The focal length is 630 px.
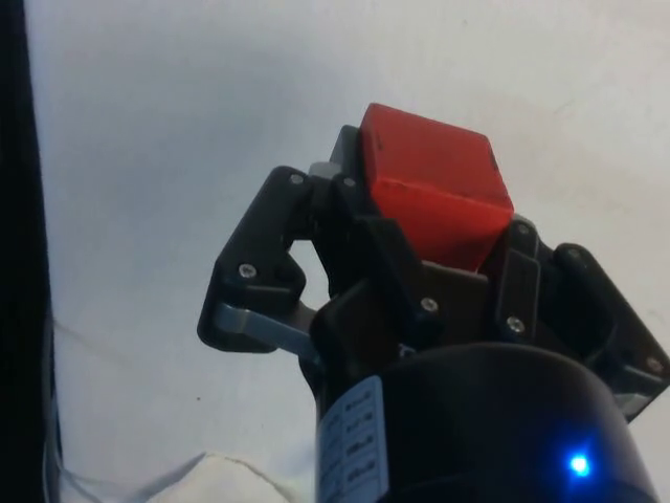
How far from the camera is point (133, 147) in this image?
400 mm

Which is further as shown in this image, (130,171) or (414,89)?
(130,171)

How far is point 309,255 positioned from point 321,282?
1.07 inches

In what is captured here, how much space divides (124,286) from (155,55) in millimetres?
191

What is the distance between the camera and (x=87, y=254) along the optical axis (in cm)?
46.0

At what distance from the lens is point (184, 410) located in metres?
0.586

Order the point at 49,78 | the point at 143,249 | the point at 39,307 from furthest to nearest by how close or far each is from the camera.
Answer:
the point at 39,307
the point at 143,249
the point at 49,78

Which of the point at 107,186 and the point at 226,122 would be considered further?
the point at 107,186

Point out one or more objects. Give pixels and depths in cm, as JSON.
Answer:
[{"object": "red cube", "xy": [434, 195], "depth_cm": 18.3}]

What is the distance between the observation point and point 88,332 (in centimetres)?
51.7

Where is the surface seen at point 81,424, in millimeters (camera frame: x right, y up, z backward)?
(-239, -151, -600)

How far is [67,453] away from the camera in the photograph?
2.072 feet

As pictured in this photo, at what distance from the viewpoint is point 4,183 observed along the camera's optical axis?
417mm

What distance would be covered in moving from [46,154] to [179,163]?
82 mm

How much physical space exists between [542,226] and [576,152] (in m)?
0.060

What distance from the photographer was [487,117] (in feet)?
1.264

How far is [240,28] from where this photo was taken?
0.349 metres

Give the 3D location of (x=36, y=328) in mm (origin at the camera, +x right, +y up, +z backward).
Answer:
(-239, -52, -510)
